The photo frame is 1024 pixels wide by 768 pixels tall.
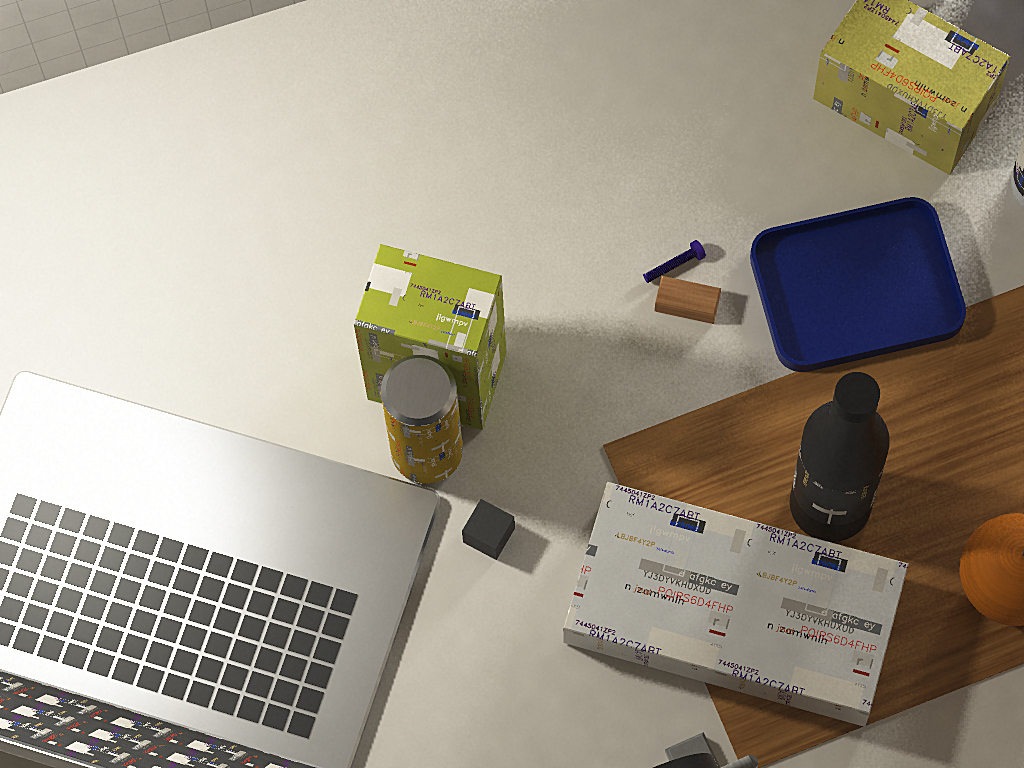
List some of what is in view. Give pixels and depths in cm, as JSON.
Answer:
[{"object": "can", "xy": [422, 418], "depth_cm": 214.3}, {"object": "block", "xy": [488, 529], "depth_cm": 222.4}]

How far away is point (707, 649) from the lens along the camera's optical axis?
2177 millimetres

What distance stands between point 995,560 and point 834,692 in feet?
0.478

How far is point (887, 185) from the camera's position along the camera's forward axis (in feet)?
7.688

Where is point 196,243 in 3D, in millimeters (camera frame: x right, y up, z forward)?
(-239, 106, 2338)

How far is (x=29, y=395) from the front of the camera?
2.285 meters

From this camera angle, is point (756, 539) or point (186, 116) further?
point (186, 116)

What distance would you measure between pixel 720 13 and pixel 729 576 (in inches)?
18.51

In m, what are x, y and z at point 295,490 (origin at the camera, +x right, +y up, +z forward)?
(-0.158, -0.078, 2.255)

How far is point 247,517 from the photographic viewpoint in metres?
2.248

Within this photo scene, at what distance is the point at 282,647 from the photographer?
221.2 cm

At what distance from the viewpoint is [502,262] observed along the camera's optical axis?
2.327 metres

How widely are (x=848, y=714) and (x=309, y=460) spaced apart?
433 millimetres

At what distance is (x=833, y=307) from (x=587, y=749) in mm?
384

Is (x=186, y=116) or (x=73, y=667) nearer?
(x=73, y=667)

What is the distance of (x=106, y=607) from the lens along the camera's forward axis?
2226mm

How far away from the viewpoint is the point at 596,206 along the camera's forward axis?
234.2 cm
